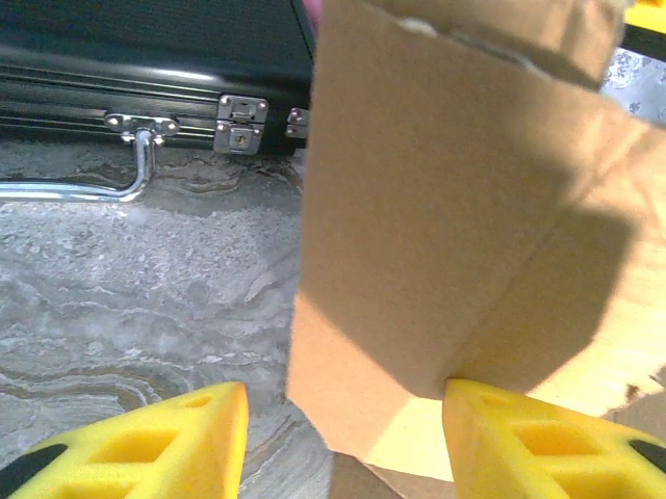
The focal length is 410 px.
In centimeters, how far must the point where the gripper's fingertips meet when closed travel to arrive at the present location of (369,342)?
1.5

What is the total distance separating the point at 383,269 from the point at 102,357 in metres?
0.150

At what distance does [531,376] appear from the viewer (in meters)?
0.084

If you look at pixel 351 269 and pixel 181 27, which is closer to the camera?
pixel 351 269

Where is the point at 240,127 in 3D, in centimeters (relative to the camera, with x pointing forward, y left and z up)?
(22.9, 5.5, 6.9)

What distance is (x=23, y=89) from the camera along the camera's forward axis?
0.186 meters

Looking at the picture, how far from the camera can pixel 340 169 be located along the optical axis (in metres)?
0.072

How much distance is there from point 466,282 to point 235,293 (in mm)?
158

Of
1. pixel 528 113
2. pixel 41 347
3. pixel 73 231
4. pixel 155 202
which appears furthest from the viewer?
pixel 155 202

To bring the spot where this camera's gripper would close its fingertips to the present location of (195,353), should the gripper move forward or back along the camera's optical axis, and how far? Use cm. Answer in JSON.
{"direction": "forward", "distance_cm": 9.4}

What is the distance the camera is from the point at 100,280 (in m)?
0.190

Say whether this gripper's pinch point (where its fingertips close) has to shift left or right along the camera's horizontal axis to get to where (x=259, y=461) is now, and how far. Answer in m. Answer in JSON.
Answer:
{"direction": "left", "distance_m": 0.034}

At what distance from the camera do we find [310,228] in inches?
3.36

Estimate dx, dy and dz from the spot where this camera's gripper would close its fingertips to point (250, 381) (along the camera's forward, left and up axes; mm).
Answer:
(95, 42, -25)

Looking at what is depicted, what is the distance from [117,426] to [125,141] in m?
0.176

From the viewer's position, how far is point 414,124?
61 mm

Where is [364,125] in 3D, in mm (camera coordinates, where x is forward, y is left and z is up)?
(65, -4, 20)

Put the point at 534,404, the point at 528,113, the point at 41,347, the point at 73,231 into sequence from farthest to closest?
the point at 73,231 > the point at 41,347 > the point at 534,404 > the point at 528,113

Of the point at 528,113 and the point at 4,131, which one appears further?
the point at 4,131

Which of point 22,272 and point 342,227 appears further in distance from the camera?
point 22,272

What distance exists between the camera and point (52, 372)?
0.164 m

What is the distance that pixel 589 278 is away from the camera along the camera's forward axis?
65 mm

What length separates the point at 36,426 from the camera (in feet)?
0.500

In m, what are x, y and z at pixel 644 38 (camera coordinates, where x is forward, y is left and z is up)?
(0.113, -0.086, 0.059)

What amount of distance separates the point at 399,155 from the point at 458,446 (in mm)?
60

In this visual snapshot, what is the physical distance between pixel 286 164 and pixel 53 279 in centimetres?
14.8

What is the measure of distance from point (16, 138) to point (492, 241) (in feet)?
0.817
